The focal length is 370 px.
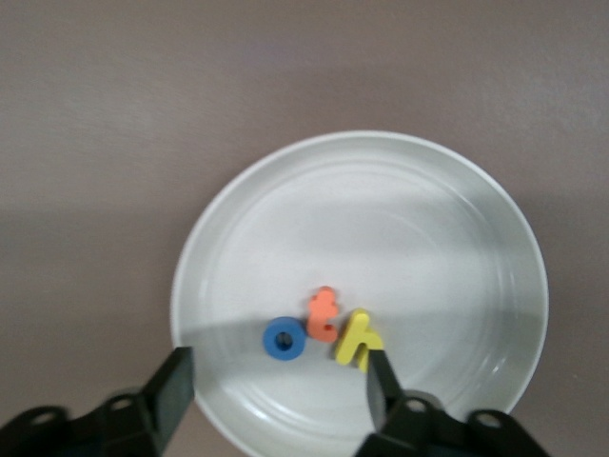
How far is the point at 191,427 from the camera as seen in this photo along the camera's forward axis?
233 millimetres

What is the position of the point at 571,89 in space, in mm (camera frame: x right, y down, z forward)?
(144, -77, 198)

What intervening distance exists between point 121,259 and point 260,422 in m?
0.13

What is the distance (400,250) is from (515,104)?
102mm

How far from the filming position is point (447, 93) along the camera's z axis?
19.9cm

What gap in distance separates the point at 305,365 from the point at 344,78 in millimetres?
165

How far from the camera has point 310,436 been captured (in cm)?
22.2

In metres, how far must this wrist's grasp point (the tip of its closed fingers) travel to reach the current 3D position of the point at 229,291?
0.06

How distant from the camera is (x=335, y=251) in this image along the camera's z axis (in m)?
0.21

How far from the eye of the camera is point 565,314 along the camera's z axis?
21.9 centimetres

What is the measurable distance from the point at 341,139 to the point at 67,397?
0.23m

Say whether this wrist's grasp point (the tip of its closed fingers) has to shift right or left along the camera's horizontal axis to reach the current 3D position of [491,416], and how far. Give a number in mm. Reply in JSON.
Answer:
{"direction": "right", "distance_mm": 62}

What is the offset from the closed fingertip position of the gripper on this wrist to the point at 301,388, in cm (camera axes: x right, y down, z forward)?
(0.7, 3.6, 5.8)

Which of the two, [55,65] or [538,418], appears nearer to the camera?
[55,65]

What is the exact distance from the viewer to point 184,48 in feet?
0.64

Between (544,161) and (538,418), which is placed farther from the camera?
(538,418)

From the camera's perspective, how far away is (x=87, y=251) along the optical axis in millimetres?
214

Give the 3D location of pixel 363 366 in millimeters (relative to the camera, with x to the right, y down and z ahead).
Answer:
(33, 79, 213)

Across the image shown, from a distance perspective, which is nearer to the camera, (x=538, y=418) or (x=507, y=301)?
(x=507, y=301)

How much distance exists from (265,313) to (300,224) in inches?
2.22

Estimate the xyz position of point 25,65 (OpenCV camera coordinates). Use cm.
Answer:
(-15.2, -8.9, 19.7)

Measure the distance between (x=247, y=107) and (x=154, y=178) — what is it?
0.07 m

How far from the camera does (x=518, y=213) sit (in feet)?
0.60

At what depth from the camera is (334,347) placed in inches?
8.59

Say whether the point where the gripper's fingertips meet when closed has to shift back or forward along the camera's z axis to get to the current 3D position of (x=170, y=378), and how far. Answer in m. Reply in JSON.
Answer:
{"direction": "back", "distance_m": 0.035}
